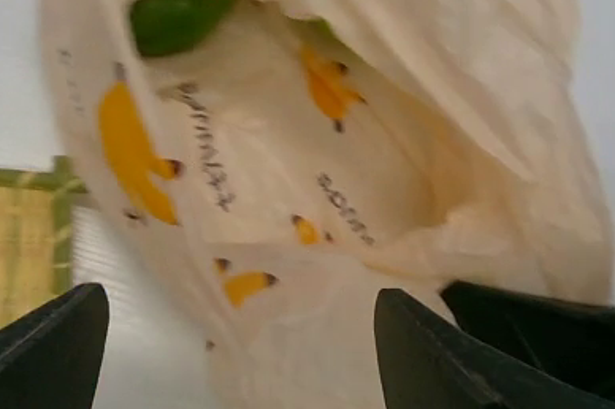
The left-right offset of the plastic bag located at (428, 45) with respect to the end effector is 6.7 cm right.
Relative to the jaws, the side-to-side position of the green fake fruit located at (179, 15) is 3.7 cm left.
The approach depth from the fingertips to the plastic bag located at (428, 45) is about 11.7 cm.
For the fingertips to be even with the green fake fruit located at (179, 15), the arm must advance 19.9 cm.
